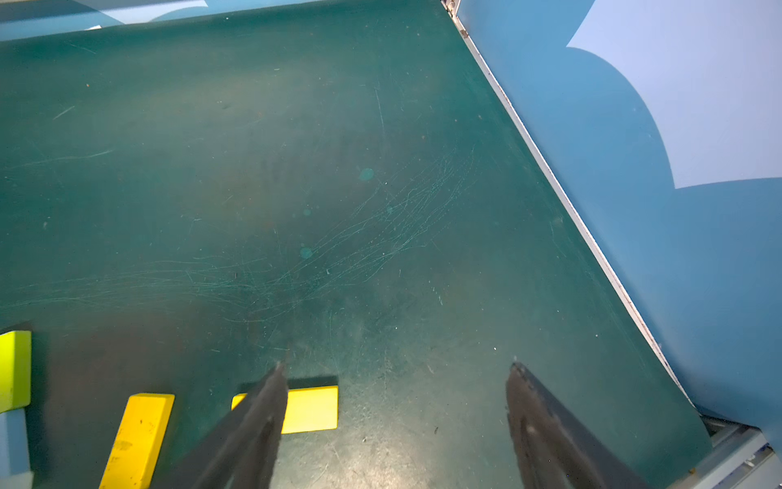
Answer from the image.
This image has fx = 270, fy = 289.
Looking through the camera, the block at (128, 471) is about 8.8 in away.
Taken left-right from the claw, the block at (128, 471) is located 8.4 in left.
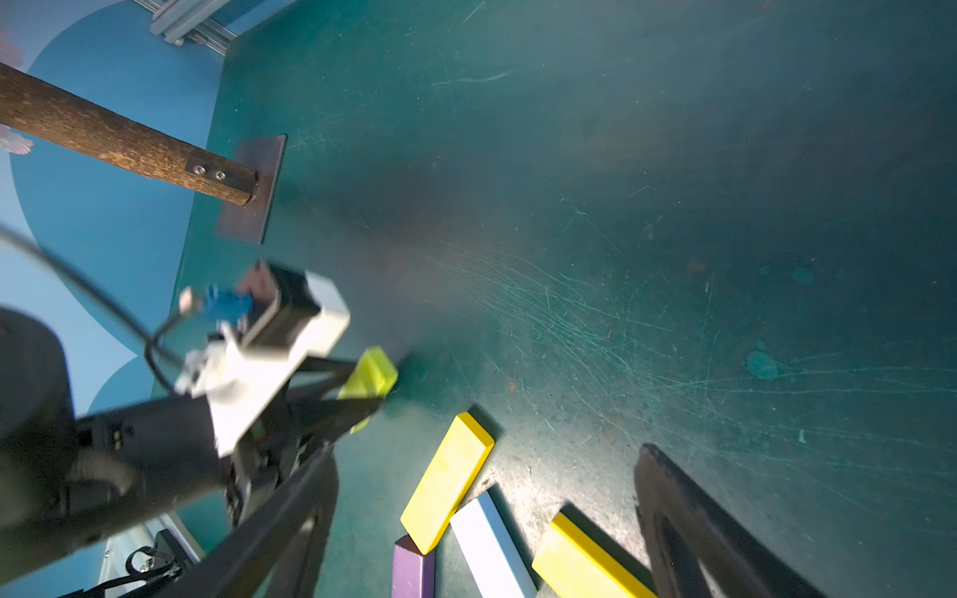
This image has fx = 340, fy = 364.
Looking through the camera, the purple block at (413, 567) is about 9.5 in away.
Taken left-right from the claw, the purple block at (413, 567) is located 1.9 in left.
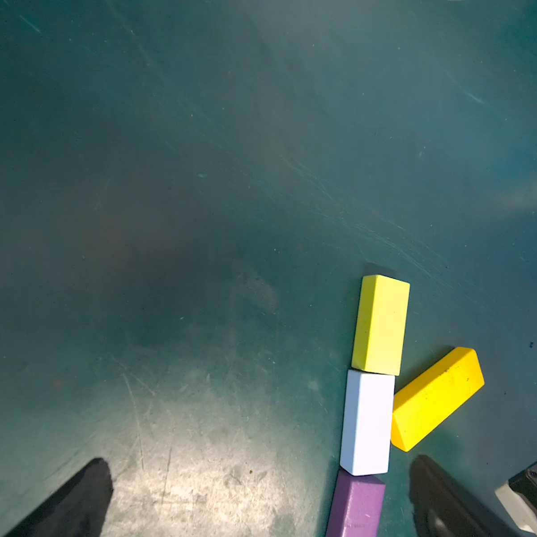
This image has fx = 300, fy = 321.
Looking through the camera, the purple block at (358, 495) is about 7.4 in away.
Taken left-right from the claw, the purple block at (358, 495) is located 2.4 in right.
